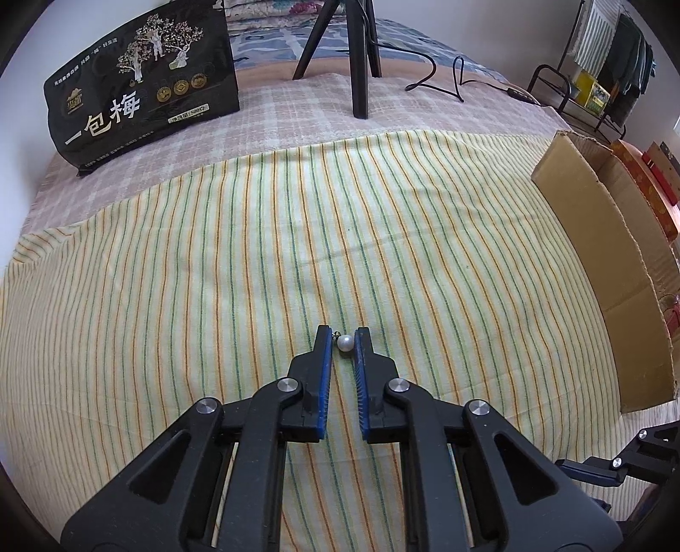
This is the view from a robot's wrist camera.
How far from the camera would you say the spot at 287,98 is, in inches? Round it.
10
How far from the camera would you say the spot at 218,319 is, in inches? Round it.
5
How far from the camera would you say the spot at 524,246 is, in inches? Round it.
6
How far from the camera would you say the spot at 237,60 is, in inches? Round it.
14
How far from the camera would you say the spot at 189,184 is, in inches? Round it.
7
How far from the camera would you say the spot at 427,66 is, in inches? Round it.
14
